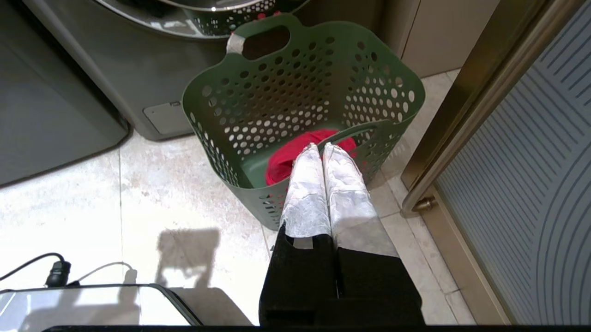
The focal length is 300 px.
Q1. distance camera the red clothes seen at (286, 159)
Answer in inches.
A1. 27.3 in

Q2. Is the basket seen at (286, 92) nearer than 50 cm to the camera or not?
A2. No

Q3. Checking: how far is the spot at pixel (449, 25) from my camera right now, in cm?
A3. 75.2 cm

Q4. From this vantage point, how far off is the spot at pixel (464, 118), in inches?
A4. 15.4 in

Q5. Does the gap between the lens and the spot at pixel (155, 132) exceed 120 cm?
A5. No

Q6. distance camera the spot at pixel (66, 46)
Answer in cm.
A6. 56.3 cm

